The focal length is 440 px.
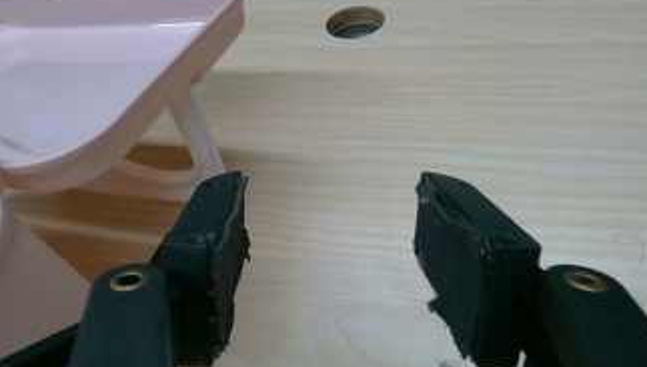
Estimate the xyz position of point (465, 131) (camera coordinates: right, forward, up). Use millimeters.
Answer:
(88, 276, 32)

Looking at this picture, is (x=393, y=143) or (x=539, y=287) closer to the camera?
(x=539, y=287)

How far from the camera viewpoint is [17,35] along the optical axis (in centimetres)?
28.1

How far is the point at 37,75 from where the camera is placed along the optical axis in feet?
0.798

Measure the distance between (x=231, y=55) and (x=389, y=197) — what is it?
20.6 centimetres

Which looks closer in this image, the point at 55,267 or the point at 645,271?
the point at 55,267

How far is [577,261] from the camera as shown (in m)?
0.215

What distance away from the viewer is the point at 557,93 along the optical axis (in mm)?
285

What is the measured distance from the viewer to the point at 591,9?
33.3 centimetres

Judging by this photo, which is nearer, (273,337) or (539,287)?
(539,287)

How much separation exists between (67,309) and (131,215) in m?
0.164

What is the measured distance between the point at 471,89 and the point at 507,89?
22 mm

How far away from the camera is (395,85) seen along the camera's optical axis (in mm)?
314

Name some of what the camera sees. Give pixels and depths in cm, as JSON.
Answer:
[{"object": "lid", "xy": [61, 89], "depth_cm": 22.9}]

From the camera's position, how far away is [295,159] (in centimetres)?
28.3

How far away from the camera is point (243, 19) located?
22.8cm

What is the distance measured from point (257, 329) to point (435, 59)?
229mm

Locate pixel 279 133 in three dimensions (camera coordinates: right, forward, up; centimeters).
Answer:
(-3.1, 30.1, 3.5)
